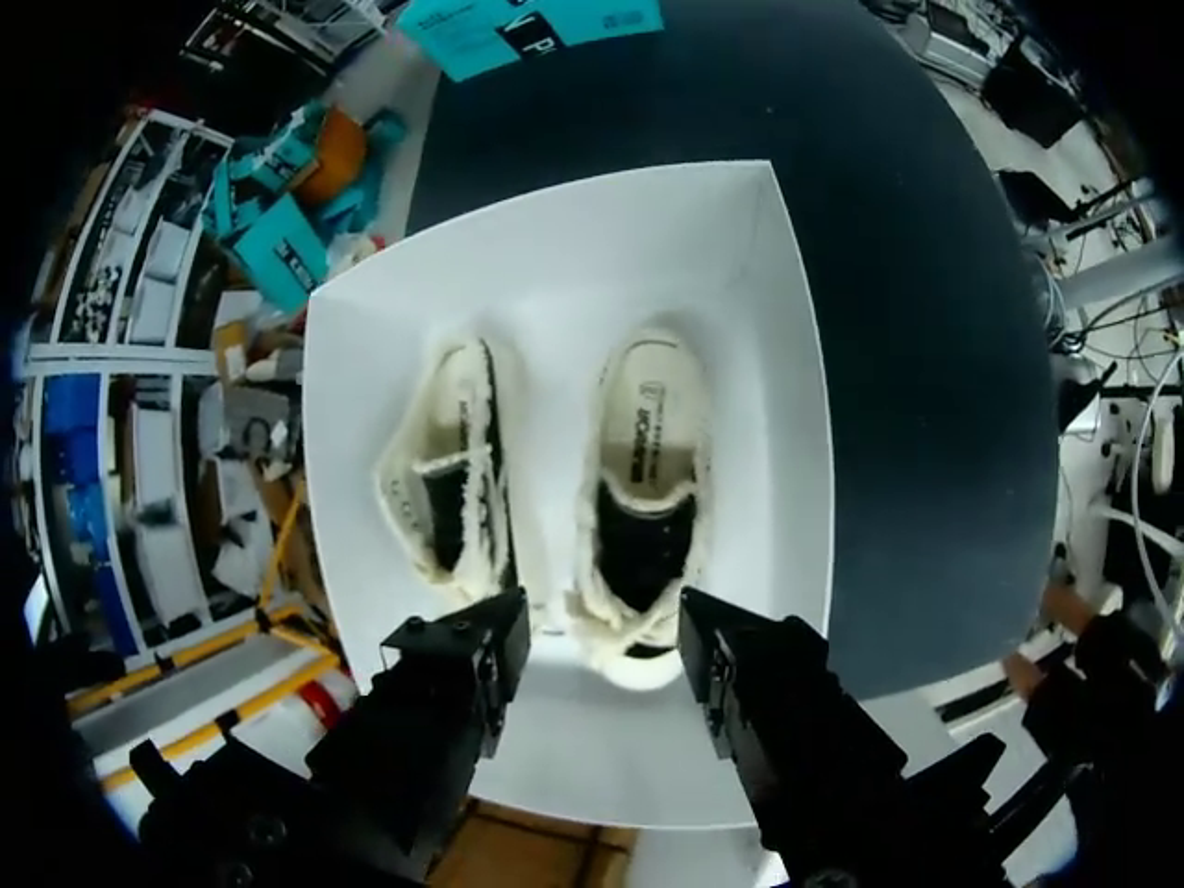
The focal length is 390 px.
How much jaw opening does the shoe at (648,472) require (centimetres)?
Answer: roughly 7 centimetres
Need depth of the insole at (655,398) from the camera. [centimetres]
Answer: roughly 26 centimetres
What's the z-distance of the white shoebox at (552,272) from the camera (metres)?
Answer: roughly 0.26 metres
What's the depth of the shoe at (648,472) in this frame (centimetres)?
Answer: roughly 27 centimetres
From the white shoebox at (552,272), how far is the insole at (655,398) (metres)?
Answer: roughly 0.12 metres
